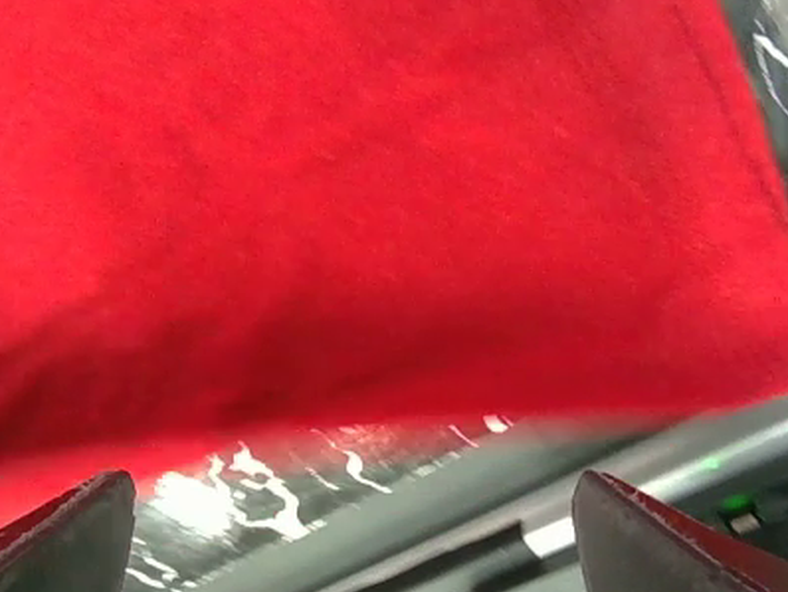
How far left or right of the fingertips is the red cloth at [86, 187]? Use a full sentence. Centering the tool tip on the red cloth calls for a sideways translation of 7.5 centimetres to the left.
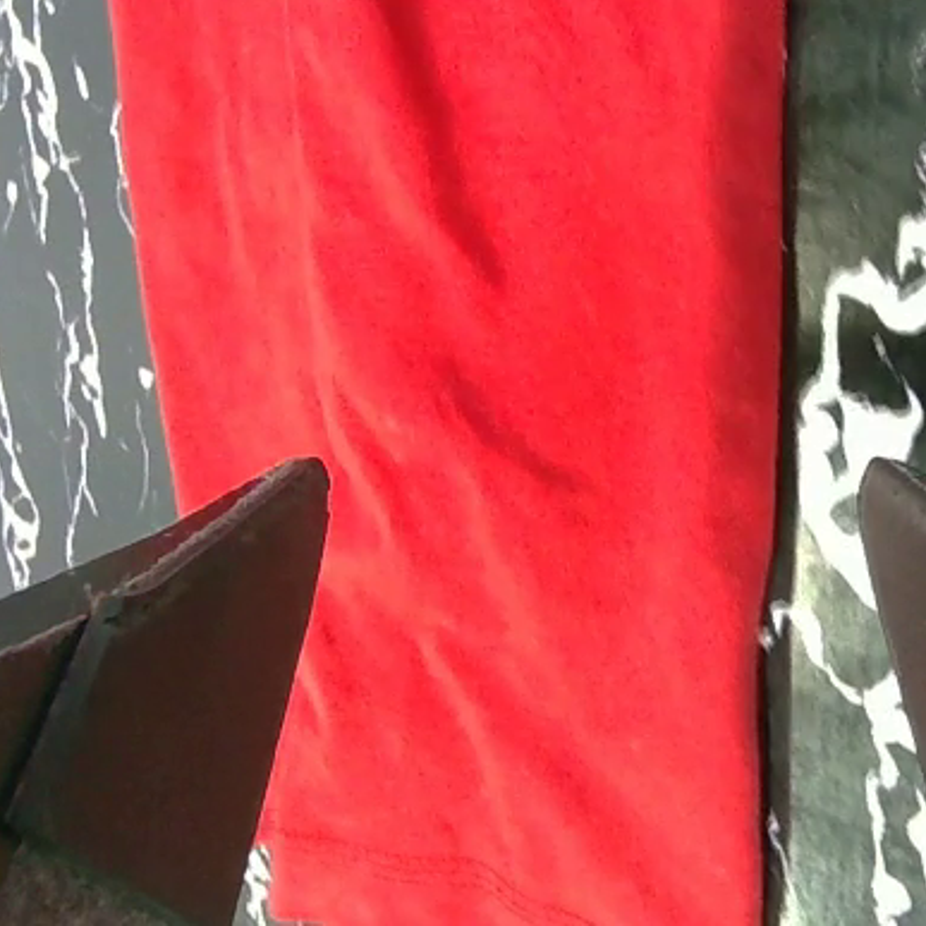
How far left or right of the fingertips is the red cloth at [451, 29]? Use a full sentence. Centering the tool tip on the red cloth calls for a sideways translation of 3.1 centimetres to the left.
